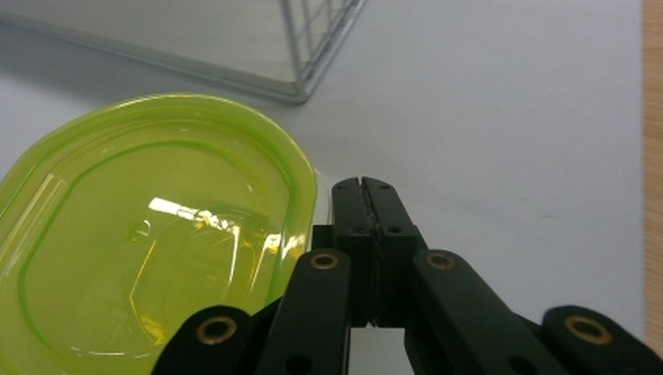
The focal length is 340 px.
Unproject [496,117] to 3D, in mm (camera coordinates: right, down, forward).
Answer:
(91, -38, 185)

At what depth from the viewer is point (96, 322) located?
123 mm

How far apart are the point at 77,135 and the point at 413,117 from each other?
17.3cm

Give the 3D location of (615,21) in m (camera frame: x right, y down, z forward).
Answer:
(0.181, -0.106, 0.215)

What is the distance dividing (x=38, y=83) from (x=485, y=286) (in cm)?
28.8

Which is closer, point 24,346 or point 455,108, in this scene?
point 24,346

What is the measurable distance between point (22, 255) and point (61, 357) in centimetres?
5.9

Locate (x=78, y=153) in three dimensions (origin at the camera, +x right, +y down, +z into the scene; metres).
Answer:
(-0.124, -0.016, 0.167)

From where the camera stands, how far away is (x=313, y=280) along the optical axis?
0.215 feet

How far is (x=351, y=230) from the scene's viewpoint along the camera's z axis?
0.080 meters

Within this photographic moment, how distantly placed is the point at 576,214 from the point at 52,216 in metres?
0.244

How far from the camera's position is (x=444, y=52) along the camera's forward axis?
211 millimetres

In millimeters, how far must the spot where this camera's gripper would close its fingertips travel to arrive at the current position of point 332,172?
66

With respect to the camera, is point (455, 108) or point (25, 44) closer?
point (455, 108)

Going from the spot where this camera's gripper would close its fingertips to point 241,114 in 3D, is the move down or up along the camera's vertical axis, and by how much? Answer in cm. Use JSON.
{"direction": "up", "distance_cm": 4.1}

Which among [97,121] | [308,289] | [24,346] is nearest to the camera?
[308,289]

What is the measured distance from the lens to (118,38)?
0.719 ft

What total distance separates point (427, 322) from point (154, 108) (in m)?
0.158

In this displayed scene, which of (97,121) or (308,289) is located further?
(97,121)

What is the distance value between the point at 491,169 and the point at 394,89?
0.071m

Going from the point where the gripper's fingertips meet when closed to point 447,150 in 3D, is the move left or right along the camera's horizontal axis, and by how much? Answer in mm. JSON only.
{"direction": "right", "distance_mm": 52}

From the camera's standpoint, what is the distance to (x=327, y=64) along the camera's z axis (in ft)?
0.687

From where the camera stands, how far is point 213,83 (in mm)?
210

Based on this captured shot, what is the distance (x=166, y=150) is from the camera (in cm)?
16.9

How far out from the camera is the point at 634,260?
0.480 feet

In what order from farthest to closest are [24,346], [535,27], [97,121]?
[535,27]
[97,121]
[24,346]

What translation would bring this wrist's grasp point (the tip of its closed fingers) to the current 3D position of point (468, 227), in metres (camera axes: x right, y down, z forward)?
(0.055, 0.012, 0.045)
